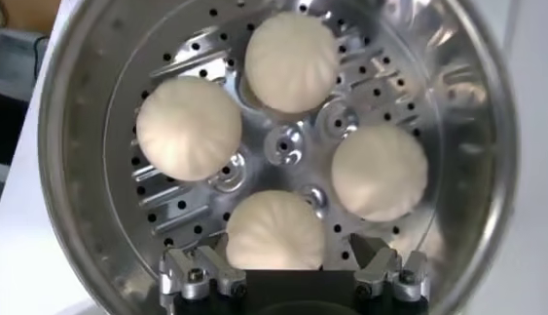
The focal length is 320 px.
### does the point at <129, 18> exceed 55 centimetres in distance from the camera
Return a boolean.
False

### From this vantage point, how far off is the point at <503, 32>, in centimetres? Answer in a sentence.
Measured from the camera, the point at <503, 32> is 46.6 centimetres away.

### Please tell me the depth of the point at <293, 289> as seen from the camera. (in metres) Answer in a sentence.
The point at <293, 289> lies at roughly 0.149 metres from the camera.

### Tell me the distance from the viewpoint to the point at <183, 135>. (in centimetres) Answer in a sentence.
In camera coordinates, the point at <183, 135> has a depth of 20.7 centimetres.

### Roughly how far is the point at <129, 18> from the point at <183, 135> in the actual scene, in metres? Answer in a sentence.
In the real scene, the point at <129, 18> and the point at <183, 135> are separated by 0.100 metres, point to point.

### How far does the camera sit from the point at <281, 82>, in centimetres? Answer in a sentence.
Along the camera's viewing axis, the point at <281, 82> is 23.0 centimetres out.

